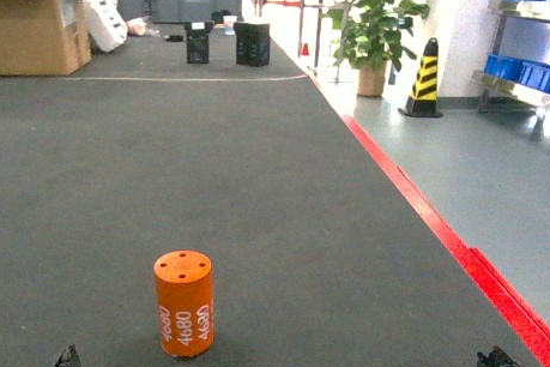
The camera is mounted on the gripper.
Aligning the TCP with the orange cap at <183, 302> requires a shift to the left.
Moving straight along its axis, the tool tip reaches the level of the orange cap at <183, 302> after 21.4 cm.
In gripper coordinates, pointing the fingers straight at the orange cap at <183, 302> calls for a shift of 5.1 cm to the left and 15.3 cm down.
